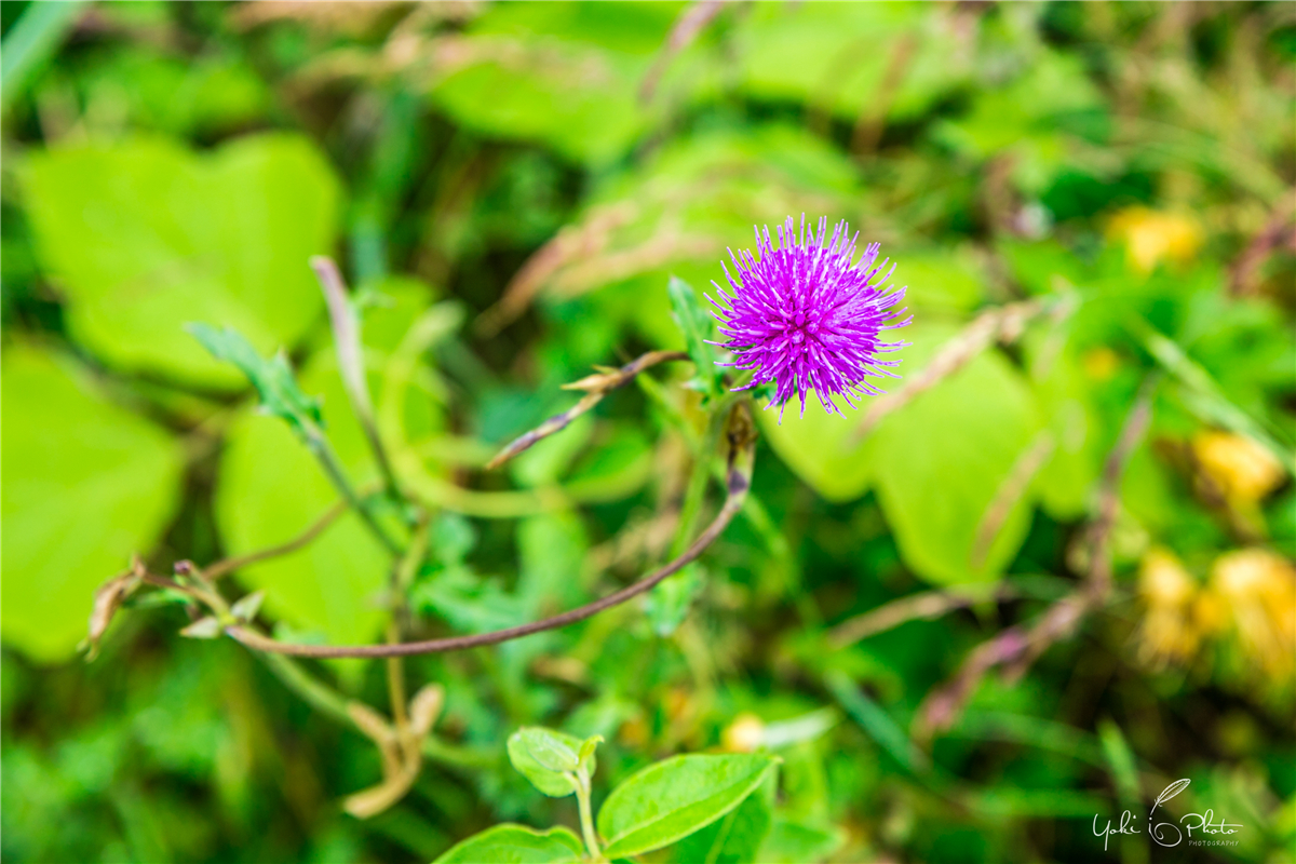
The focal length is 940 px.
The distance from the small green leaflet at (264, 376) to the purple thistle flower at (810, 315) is five inches.
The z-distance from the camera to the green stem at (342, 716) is eight inches.
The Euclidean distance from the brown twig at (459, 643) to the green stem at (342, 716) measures two inches.
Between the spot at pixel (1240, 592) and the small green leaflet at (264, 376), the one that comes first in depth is the small green leaflet at (264, 376).
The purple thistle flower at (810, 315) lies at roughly six inches from the camera.
